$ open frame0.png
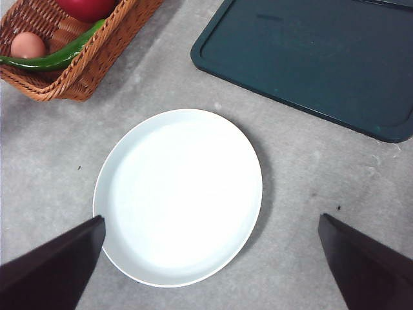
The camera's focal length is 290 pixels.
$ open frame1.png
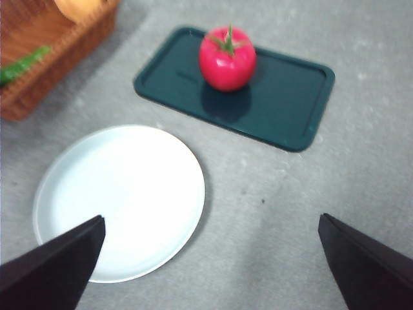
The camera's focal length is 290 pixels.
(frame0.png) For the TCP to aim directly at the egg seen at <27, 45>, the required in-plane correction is 26.2 cm to the left and 6.6 cm up.
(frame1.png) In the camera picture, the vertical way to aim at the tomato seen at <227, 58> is up.
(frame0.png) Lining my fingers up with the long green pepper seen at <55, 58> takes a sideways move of 21.4 cm to the left.
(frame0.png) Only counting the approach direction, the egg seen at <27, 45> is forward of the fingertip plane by 34.0 cm.
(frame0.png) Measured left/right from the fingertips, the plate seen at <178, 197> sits 3.7 cm to the left.
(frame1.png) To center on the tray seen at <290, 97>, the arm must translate right.
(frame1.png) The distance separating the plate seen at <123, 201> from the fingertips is 23.8 cm.
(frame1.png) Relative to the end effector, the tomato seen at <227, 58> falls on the right.
